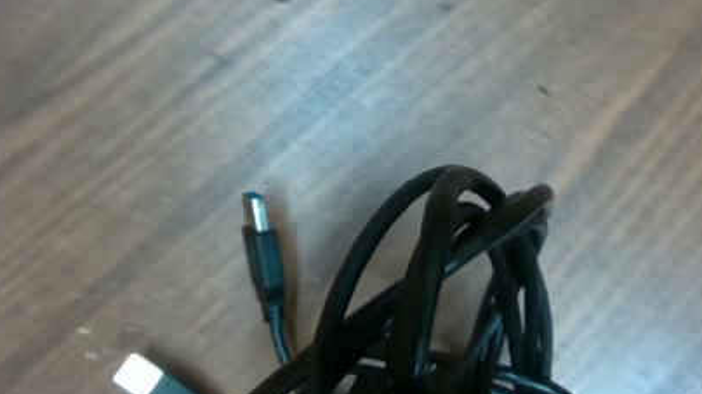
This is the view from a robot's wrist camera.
- How far is the spot at (282, 58) from me, looking through this camera?
- 24.0 cm.
- What's the camera depth reading for the spot at (640, 339)?
- 23.8 cm.
- Could you estimate how far the spot at (299, 158) is from the camera?
- 24.1 cm.
- From this vantage point, how far off is the spot at (492, 78)?
- 23.7 cm.
- What depth does the camera see the spot at (91, 51) at?
- 24.3 cm.
